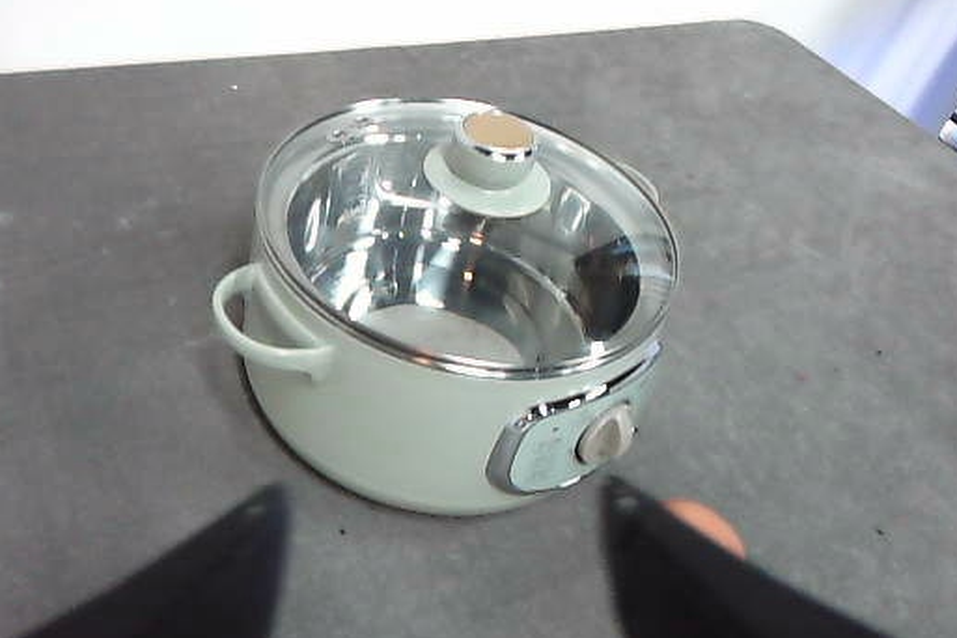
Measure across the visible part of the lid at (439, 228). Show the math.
True size ≈ 23.3 cm
Edge pixels: (265, 171), (666, 304)
Apparent size = √((666 − 265)² + (304 − 171)²) = 422 px
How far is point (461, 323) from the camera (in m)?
0.60
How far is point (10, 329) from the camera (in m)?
0.54
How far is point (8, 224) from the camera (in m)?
0.60
